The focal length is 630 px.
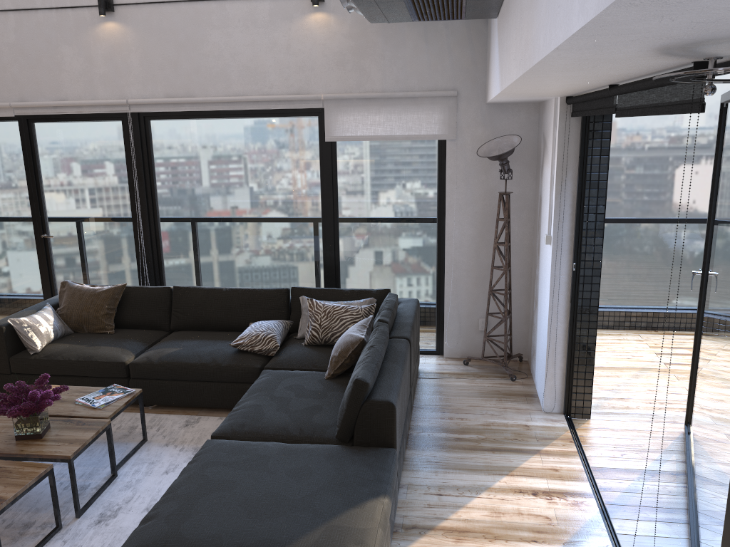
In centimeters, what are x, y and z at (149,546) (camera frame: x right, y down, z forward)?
(-82, 100, 239)

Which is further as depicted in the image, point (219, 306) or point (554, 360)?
point (219, 306)

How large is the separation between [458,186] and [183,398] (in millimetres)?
2595

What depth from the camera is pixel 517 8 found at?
2292mm

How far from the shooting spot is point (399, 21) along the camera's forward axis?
3.53m

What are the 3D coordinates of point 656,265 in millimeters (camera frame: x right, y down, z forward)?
(2760, -170, 5977)

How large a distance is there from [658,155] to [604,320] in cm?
3618

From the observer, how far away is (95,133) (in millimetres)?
5371

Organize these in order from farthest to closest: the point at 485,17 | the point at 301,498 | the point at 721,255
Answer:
1. the point at 485,17
2. the point at 721,255
3. the point at 301,498

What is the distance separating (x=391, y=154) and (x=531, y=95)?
5.61ft

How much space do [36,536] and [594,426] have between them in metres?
3.28

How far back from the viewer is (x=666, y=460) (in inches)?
146

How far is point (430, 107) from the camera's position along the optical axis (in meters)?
4.85

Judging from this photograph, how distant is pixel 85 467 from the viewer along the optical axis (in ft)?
12.0

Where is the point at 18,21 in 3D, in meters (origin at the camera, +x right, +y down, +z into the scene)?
(-2.82, -2.13, 5.15)

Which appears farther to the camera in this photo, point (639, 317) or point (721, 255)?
point (639, 317)

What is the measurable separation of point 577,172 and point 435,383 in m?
1.87

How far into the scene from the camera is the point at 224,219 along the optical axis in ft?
17.7

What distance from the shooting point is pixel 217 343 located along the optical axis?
15.1 ft

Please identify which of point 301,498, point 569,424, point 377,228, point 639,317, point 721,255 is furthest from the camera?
point 639,317

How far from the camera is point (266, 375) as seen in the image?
159 inches

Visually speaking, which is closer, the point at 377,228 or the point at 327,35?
the point at 327,35

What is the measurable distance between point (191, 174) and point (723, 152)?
3917 mm
